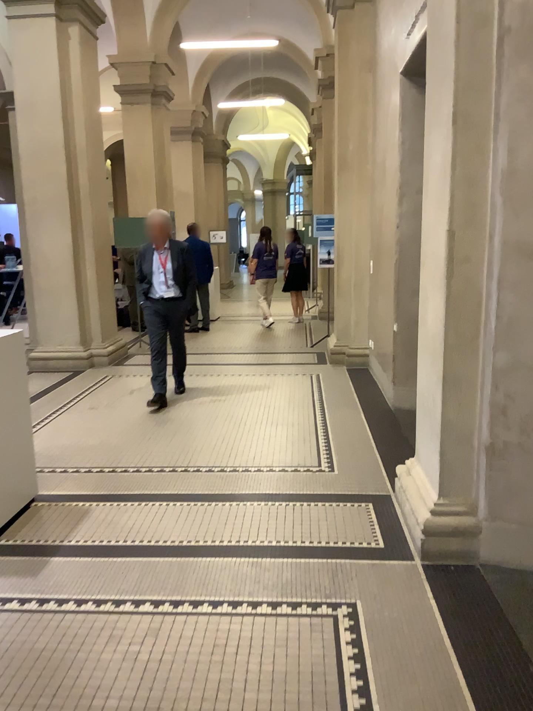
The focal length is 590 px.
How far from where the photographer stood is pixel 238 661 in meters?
2.08

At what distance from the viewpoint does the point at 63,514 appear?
3199 millimetres

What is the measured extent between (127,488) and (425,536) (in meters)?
1.76

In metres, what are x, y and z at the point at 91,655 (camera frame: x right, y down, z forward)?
(-0.62, 1.10, 2.12)

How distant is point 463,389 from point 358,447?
163 centimetres

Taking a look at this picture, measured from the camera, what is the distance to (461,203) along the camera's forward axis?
2.49m

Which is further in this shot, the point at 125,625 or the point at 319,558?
the point at 319,558

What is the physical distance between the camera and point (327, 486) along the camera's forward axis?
139 inches

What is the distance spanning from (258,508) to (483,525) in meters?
1.18

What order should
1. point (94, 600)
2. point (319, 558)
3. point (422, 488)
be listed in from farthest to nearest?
point (422, 488) > point (319, 558) > point (94, 600)

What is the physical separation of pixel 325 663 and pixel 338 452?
2.07m

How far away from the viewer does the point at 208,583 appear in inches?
101

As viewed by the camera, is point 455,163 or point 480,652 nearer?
point 480,652

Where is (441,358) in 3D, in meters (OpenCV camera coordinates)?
(0.78, 0.05, 2.62)

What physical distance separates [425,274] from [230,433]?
2375mm

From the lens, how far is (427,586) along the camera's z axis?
249 centimetres

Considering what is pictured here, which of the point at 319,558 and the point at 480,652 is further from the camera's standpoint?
the point at 319,558

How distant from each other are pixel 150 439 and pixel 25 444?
4.31 ft

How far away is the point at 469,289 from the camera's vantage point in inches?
101

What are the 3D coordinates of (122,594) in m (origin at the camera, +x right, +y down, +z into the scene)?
(-0.60, 1.03, 2.47)

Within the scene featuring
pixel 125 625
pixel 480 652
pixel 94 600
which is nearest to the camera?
pixel 480 652

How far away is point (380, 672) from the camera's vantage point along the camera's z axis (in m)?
2.01

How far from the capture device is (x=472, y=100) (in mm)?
2430
